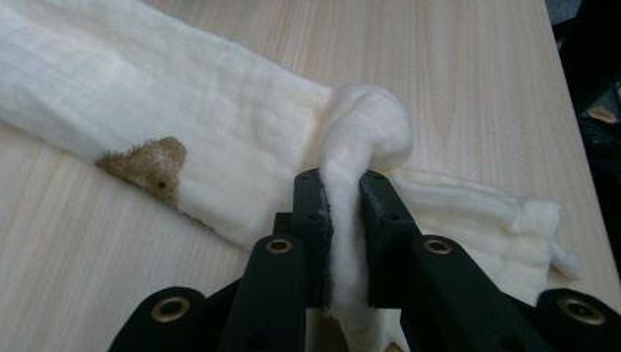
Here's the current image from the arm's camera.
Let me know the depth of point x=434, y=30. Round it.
17cm
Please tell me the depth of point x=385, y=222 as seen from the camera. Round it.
7cm
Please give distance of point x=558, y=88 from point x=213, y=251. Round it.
18cm
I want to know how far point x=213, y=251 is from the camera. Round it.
10cm
